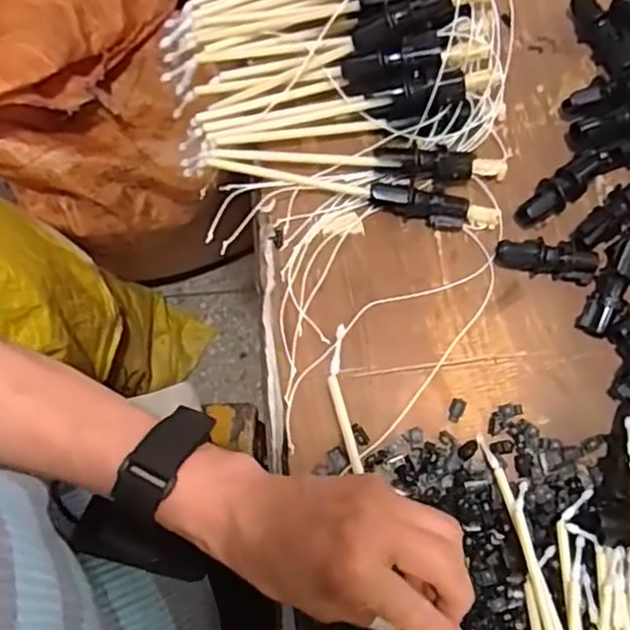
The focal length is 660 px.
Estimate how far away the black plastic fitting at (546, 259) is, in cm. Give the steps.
Edges: (495, 247), (598, 269)
Real span ≈ 7.1 cm
Span in pixels = sqrt((598 - 495)^2 + (269 - 247)^2) = 105 px
Distance from the camera = focal length * real span / span in pixels = 660 * 7.1 / 105 = 44.6 cm
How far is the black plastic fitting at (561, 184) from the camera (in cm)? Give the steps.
Edges: (516, 223), (601, 154)
Real span ≈ 7.6 cm
Span in pixels = sqrt((601 - 516)^2 + (223 - 154)^2) = 109 px
Distance from the camera = focal length * real span / span in pixels = 660 * 7.6 / 109 = 46.0 cm
